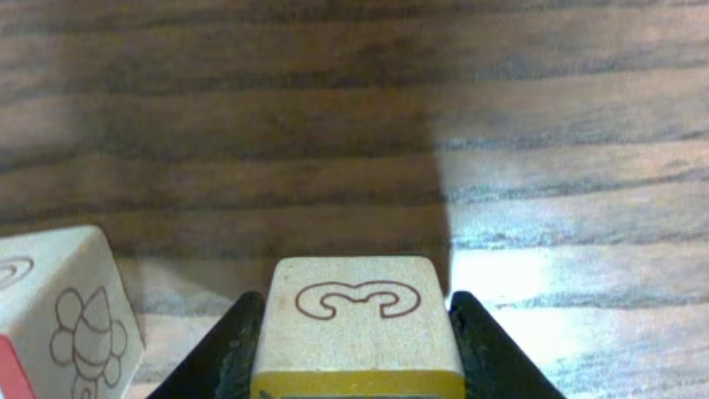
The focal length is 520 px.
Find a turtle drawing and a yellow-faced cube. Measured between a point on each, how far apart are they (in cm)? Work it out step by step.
Turtle drawing: pixel (89, 338), depth: about 8.5 cm
Yellow-faced cube: pixel (356, 357), depth: about 7.1 cm
Difference across the image: about 4.4 cm
Depth difference = 8.5 - 7.1 = 1.4 cm
Straight-line distance = sqrt(difference across the image^2 + depth difference^2) = sqrt(4.4^2 + 1.4^2) = 4.6 cm
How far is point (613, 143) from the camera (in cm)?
9.3
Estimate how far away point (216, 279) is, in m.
0.100
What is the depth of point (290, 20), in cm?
8.5
